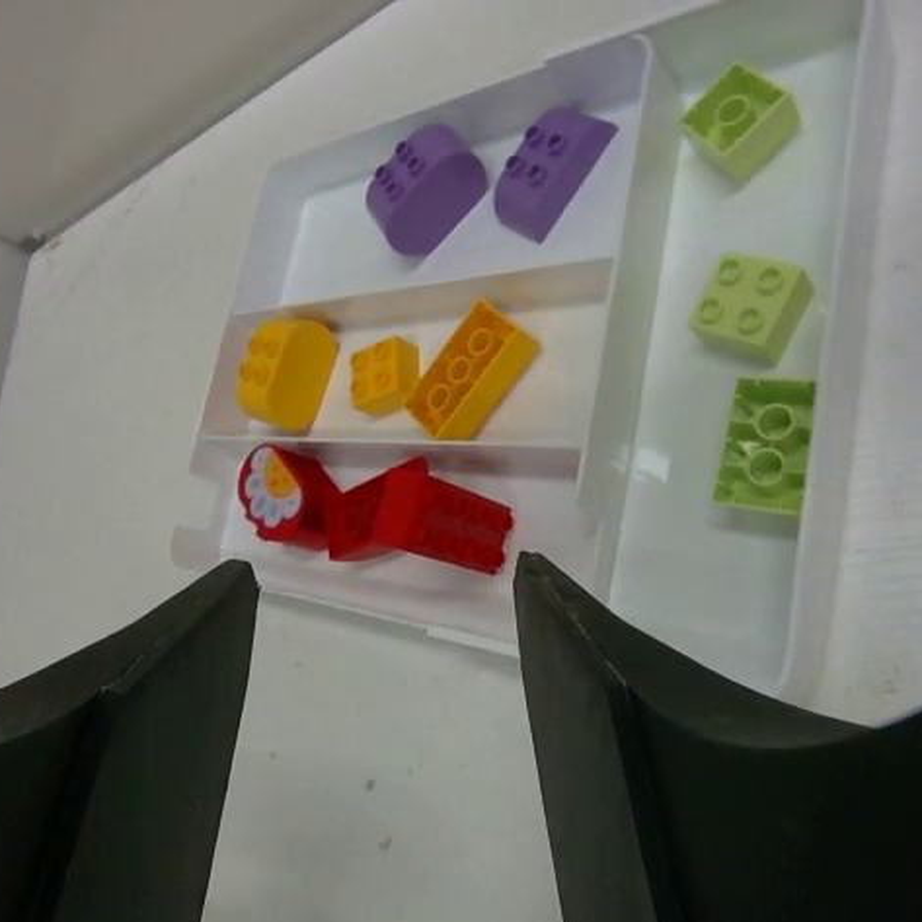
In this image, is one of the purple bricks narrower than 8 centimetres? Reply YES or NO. YES
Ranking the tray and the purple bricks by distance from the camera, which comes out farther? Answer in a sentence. The more distant is the purple bricks.
